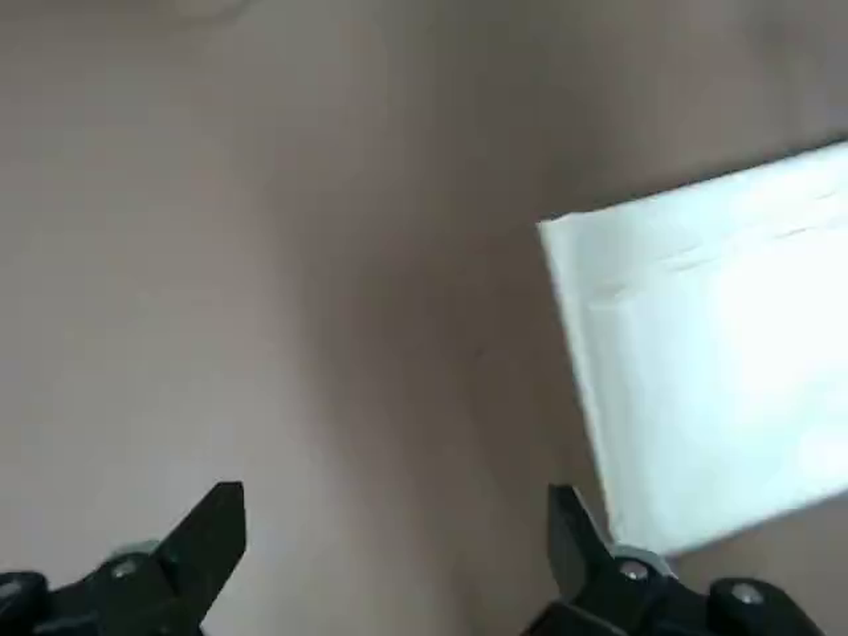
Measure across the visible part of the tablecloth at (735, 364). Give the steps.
Actual size ~ 26.0 cm
Opposite edges: (693, 186), (771, 517)
Size in the image = sqrt((771 - 693)**2 + (517 - 186)**2) = 340 px
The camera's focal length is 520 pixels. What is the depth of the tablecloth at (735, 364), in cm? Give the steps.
Distance = focal length * actual size / size in the image = 520 * 26.0 / 340 = 39.8 cm
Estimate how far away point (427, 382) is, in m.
0.360
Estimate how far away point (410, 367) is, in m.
0.358
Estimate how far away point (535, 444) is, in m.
0.371
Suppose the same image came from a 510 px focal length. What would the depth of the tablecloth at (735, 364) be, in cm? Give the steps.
Distance = focal length * actual size / size in the image = 510 * 26.0 / 340 = 39.0 cm
